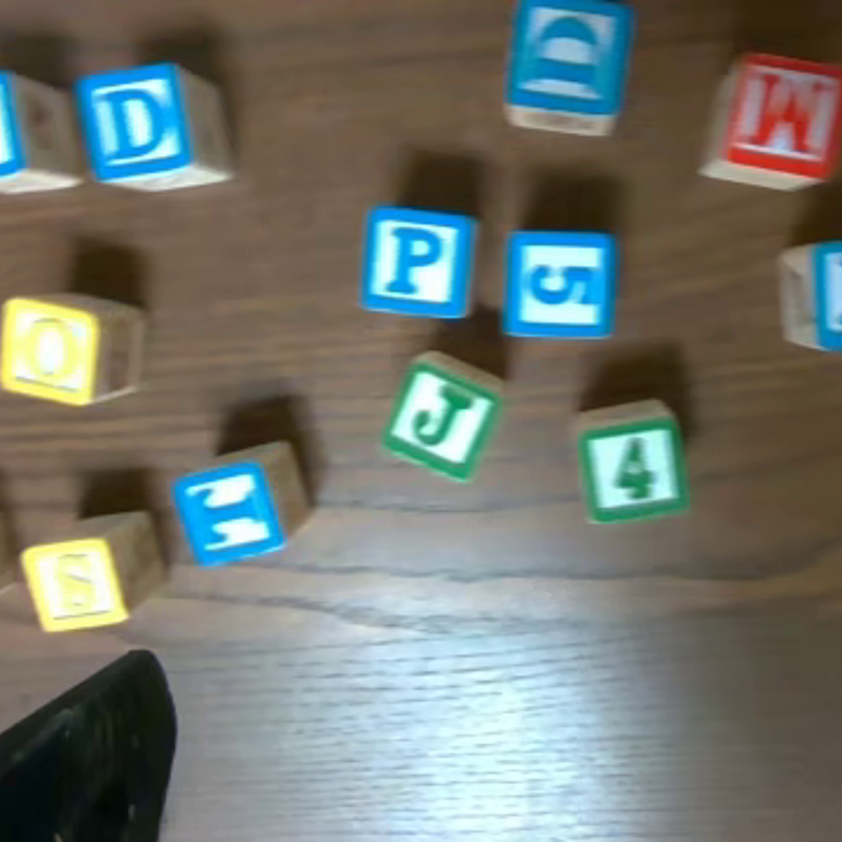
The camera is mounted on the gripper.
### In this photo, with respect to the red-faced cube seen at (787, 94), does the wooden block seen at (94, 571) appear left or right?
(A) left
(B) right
(A) left

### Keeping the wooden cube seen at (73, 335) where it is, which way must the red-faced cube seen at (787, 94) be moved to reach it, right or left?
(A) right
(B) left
(B) left

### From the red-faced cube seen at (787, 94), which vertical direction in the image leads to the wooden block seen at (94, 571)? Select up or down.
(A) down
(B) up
(A) down

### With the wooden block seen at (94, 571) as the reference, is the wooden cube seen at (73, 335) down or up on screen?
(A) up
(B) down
(A) up

